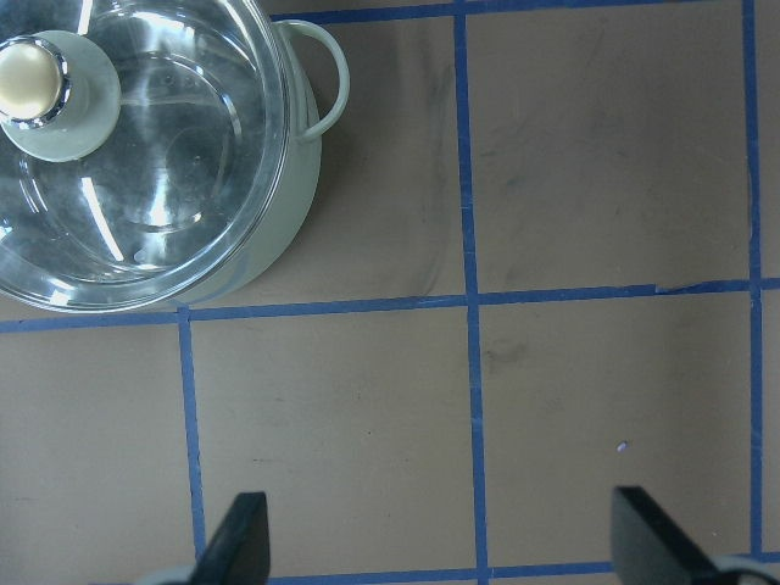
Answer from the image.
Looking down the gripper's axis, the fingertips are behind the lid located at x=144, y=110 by 8.9 in.
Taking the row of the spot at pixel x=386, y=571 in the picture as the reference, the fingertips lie above it.
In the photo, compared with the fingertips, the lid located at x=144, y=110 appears higher.
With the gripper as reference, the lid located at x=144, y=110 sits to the left.
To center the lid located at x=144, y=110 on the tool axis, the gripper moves 6.9 in left and 6.2 in up.
